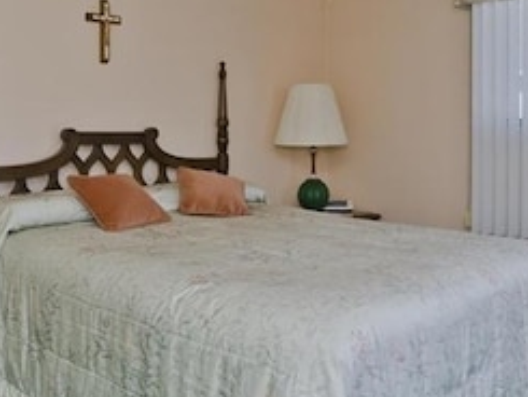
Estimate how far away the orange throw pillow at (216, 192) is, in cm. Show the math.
Opposite edges: (178, 191), (245, 195)
Real size ≈ 36.6 cm
Apparent size = √((245 − 178)² + (195 − 191)²) = 67 px
Focal length ≈ 690 px
Distance from the camera = focal length × real size / apparent size = 690 × 36.6 / 67 = 376.9 cm
